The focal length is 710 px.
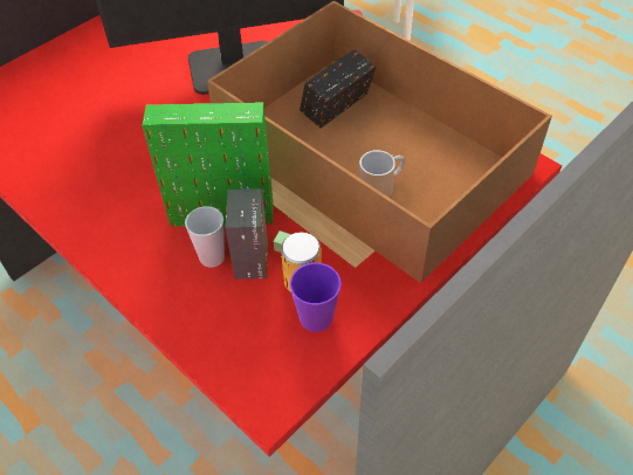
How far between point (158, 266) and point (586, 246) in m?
0.807

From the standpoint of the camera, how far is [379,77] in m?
1.741

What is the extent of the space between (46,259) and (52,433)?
61.9 cm

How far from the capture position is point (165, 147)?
4.324ft

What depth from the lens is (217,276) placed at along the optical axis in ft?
4.644

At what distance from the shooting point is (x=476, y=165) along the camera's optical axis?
5.214ft

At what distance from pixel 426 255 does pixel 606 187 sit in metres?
0.425

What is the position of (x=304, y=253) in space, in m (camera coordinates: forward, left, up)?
(1.310, 0.021, -0.029)

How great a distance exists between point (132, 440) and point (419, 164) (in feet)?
3.559

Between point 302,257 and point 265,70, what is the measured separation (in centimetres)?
54.9

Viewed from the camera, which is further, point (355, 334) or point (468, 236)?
point (468, 236)

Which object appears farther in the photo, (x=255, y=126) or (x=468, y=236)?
(x=468, y=236)

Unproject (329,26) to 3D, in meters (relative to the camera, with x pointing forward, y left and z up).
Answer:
(1.735, -0.031, 0.513)

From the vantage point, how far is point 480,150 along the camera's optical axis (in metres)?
1.619

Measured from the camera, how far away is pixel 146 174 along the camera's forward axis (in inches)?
62.67

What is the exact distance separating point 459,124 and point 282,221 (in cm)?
48.0

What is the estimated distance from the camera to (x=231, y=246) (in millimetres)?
1326

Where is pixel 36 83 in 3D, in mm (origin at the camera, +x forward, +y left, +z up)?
(1794, 701, 386)

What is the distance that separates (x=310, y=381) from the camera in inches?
49.96

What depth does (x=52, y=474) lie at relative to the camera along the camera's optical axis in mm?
1895
